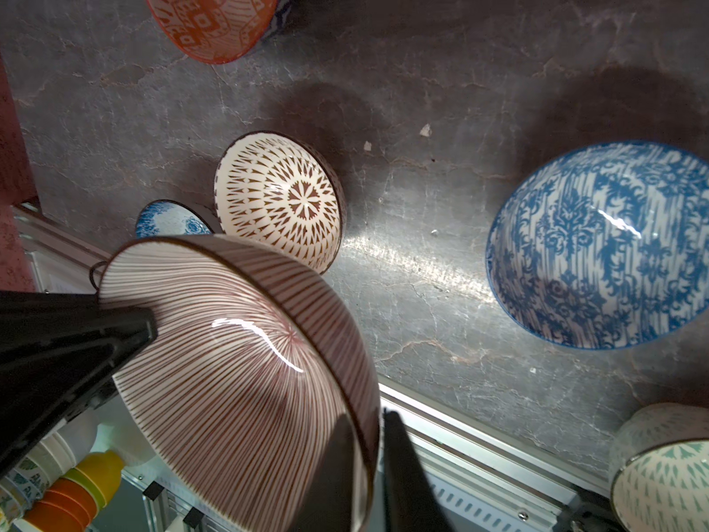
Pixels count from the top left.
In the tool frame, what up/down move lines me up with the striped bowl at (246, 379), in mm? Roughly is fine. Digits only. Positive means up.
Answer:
-27
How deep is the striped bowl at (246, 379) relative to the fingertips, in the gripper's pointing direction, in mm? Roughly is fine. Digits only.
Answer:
44
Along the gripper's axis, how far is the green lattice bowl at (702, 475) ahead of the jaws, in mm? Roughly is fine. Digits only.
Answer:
82
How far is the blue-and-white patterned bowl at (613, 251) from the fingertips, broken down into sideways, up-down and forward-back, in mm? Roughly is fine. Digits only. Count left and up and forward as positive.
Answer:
[-169, +1, +124]
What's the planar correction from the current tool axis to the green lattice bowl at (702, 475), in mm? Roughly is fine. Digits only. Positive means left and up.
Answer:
[-270, -163]
